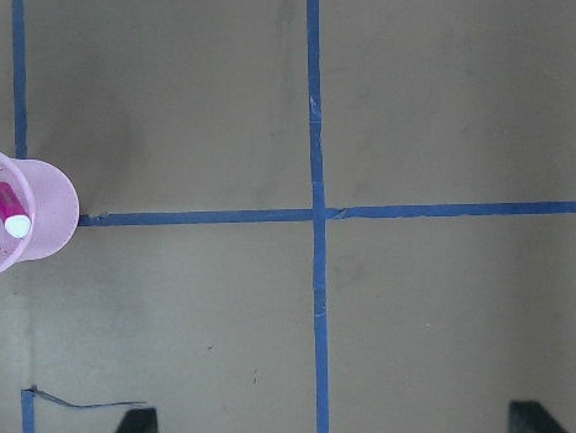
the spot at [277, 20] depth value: 47.4cm
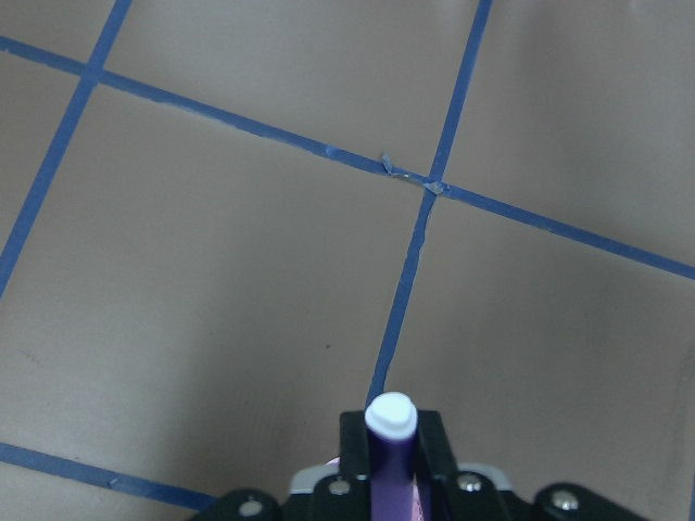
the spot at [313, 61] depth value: 36.4cm
